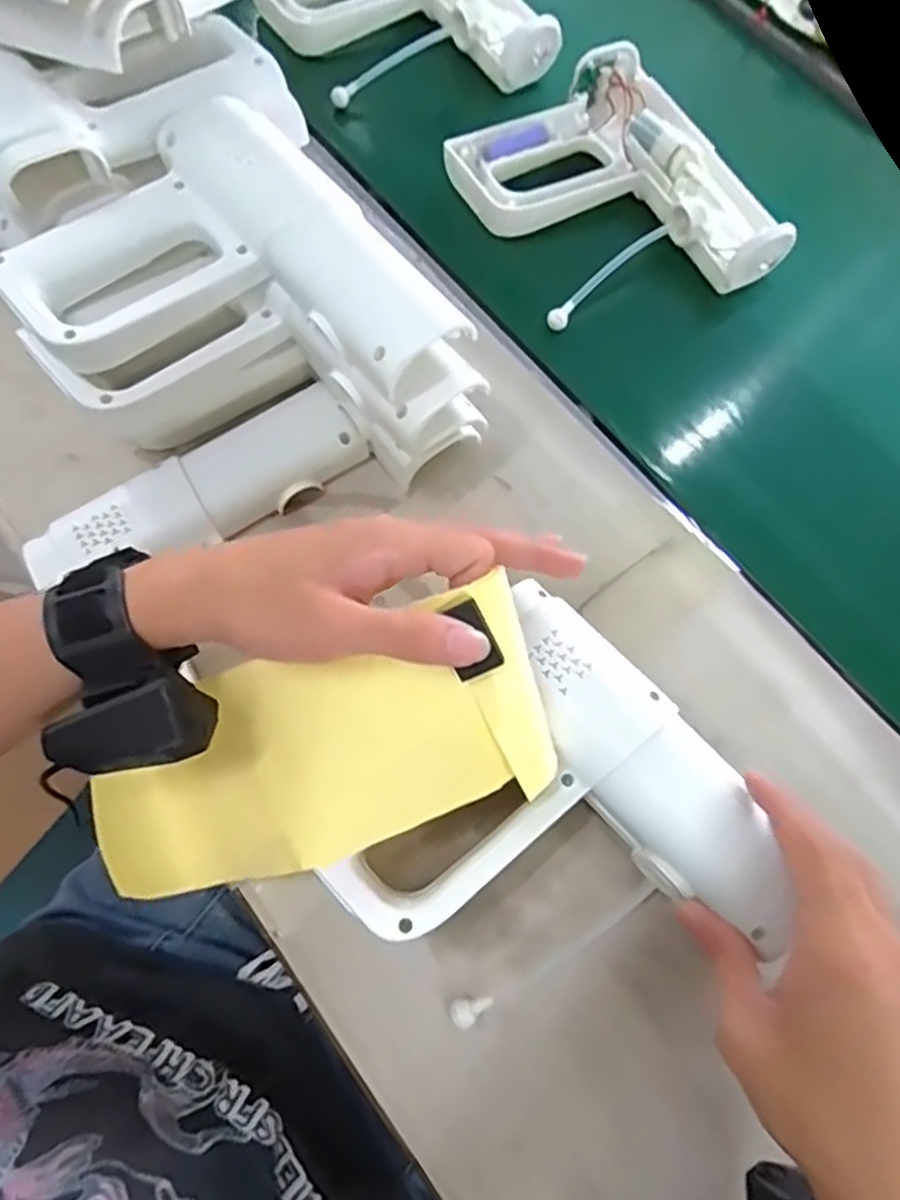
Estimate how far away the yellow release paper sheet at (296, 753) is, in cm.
34.1
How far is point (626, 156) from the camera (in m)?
0.511
